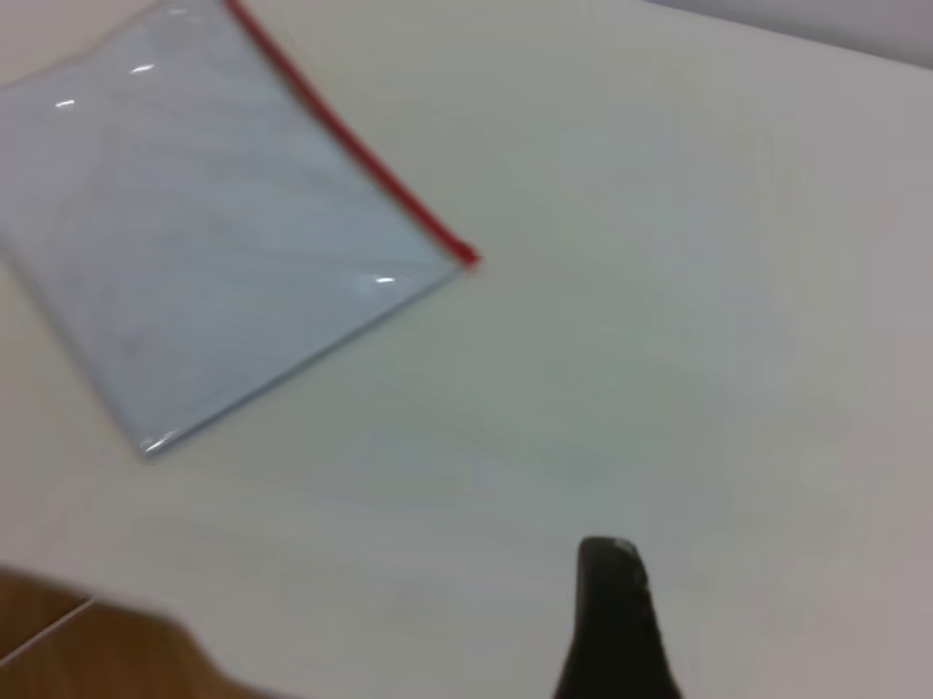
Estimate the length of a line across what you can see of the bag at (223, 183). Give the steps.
True span: about 24.1 cm
Edges: (35, 296), (337, 116)
Span in the image = sqrt((337 - 35)^2 + (296 - 116)^2) = 352 px
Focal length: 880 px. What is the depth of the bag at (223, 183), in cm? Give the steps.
Distance from the camera = focal length * true span / span in the image = 880 * 24.1 / 352 = 60.2 cm
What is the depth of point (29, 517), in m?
0.480
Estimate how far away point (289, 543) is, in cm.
48.1
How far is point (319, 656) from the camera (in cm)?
45.2
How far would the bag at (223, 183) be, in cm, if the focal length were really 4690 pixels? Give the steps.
Distance from the camera = focal length * true span / span in the image = 4690 * 24.1 / 352 = 321.1 cm
